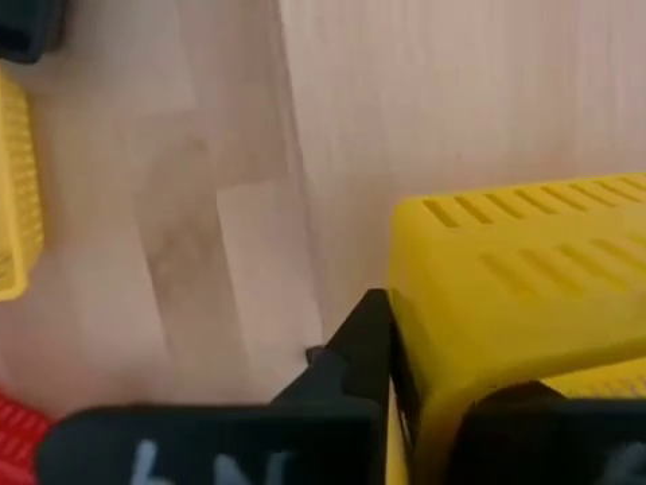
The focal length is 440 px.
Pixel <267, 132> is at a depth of 26.7 cm.
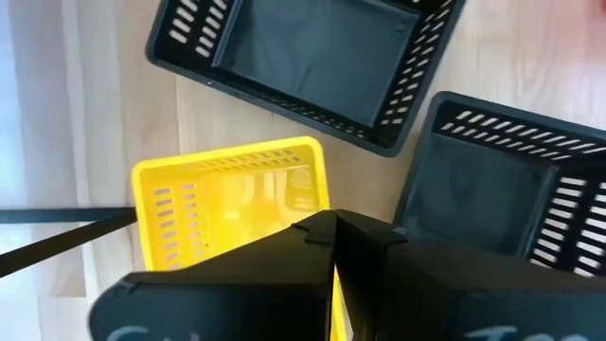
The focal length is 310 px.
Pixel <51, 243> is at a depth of 17.0 cm.
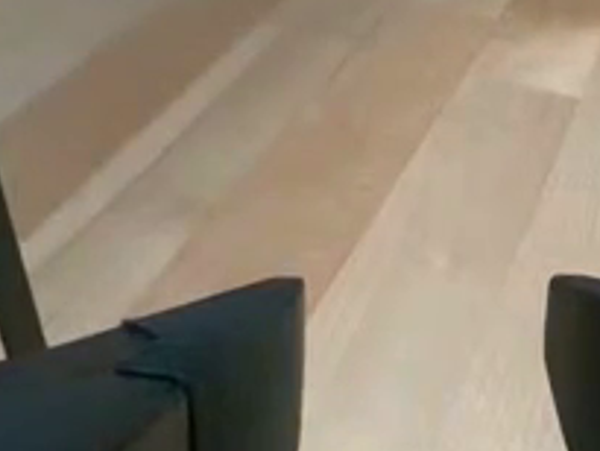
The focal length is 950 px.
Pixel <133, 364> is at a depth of 7.0 cm.
